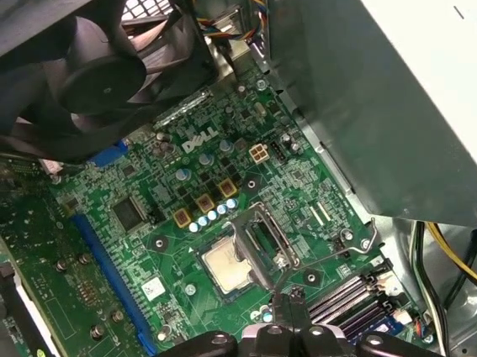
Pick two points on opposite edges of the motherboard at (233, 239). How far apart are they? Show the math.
Physical size ≈ 18.3 cm
Edge pixels: (42, 314), (344, 197)
Size in the image = √((344 - 42)² + (314 - 197)²) = 324 px
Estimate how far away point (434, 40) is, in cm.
9.2
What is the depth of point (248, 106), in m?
0.238
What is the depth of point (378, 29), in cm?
9.4
